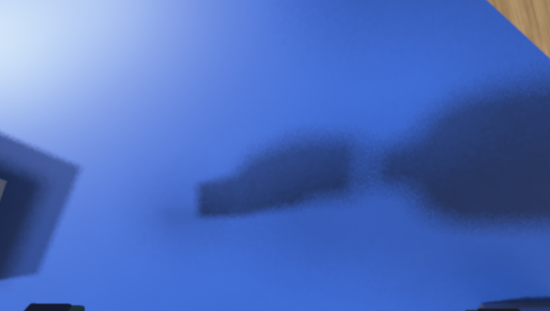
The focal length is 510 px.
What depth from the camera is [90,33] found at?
116 mm

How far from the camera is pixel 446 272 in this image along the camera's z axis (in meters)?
0.141

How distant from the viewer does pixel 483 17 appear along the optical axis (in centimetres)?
11.7

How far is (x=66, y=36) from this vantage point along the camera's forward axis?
116mm

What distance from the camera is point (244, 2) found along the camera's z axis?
0.115 metres

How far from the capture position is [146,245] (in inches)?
5.33

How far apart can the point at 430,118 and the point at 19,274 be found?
0.378 ft

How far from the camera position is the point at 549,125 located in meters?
0.127

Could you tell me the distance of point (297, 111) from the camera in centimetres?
12.4

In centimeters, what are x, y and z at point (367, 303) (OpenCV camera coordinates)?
(2.6, 4.2, 14.4)

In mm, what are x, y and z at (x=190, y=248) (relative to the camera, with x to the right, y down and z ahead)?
(-23, 25, 136)

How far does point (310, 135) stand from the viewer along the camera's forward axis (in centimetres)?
12.6

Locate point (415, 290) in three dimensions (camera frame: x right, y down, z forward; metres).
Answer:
(0.039, 0.038, 0.143)

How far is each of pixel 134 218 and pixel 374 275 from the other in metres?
0.067
